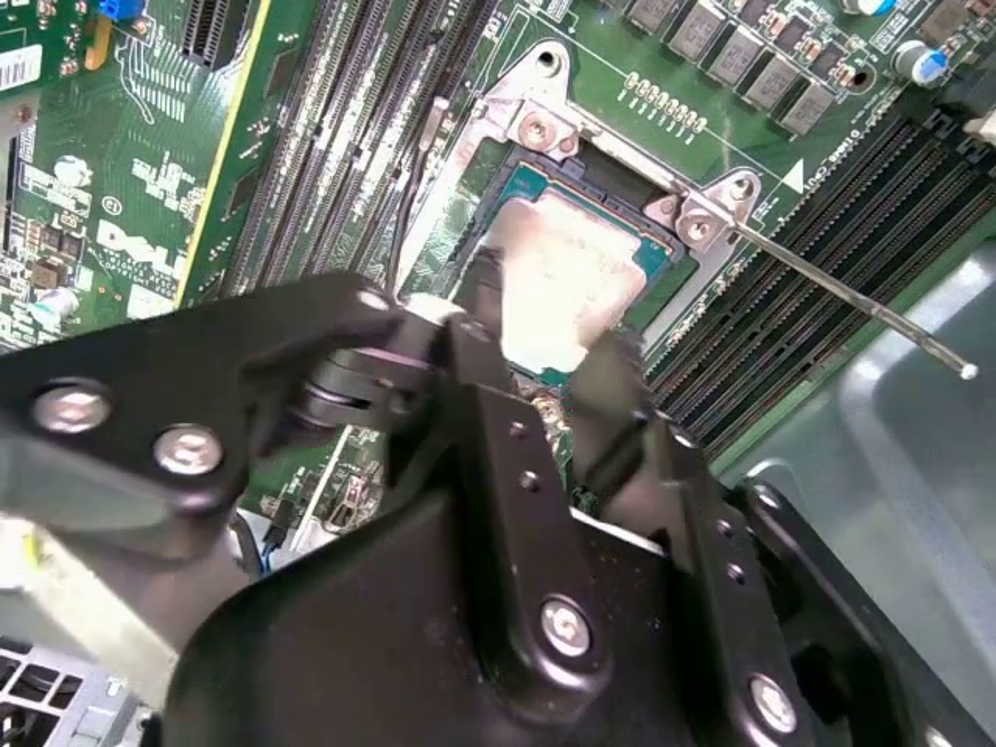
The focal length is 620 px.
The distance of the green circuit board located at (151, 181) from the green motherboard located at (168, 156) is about 0.9cm.
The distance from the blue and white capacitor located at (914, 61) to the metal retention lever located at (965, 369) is 7.7cm.
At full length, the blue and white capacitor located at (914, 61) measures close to 1.1cm.
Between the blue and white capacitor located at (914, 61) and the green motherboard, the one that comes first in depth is the blue and white capacitor.
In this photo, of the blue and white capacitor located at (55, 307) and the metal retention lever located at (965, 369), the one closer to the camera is the metal retention lever.
